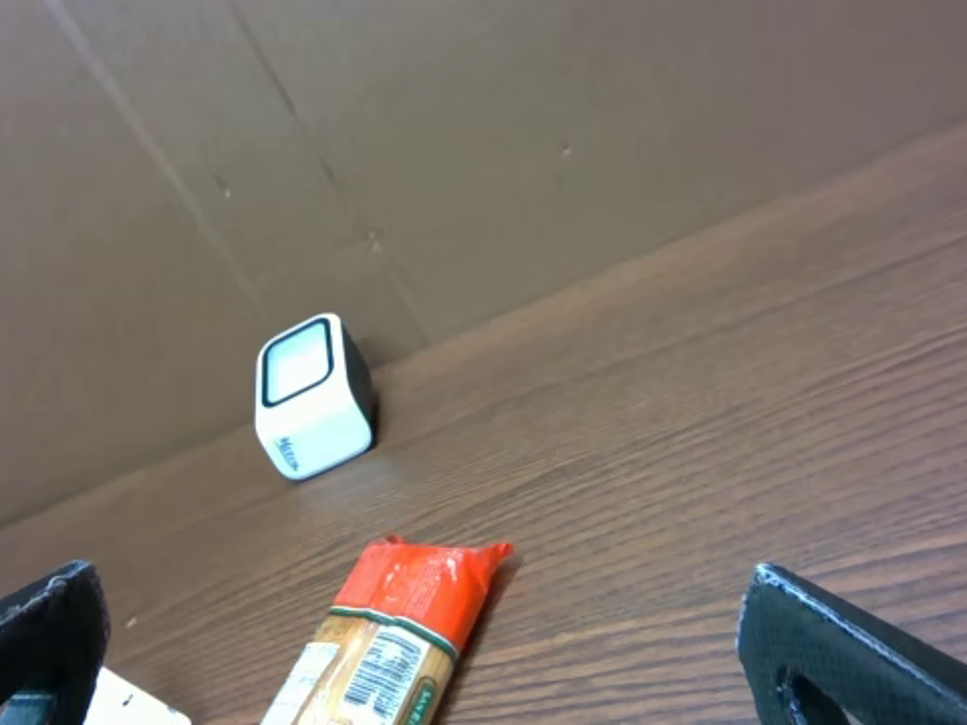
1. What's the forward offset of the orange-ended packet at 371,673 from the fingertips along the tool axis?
Roughly 13.5 centimetres.
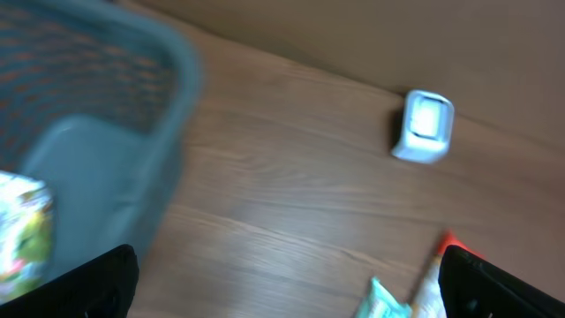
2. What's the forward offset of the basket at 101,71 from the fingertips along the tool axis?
Roughly 29.4 centimetres.
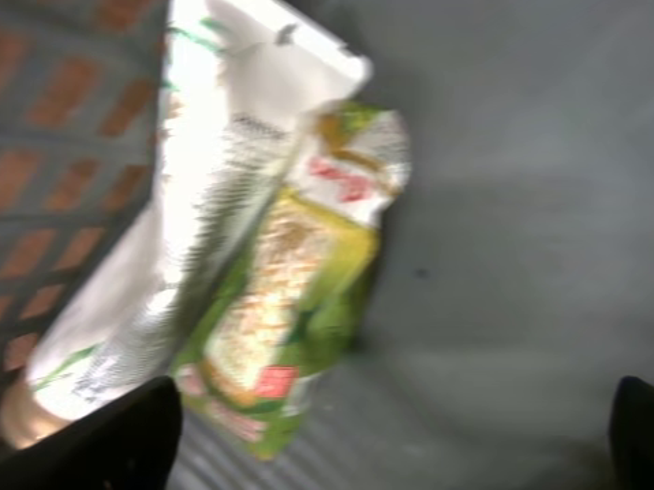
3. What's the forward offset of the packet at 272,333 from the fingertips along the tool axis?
Roughly 5.0 centimetres.
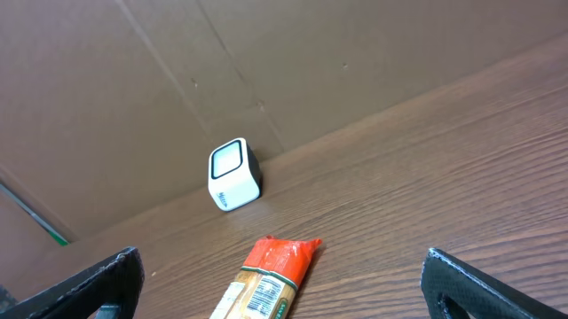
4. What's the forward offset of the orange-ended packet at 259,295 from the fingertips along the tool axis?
Roughly 13.7 centimetres.
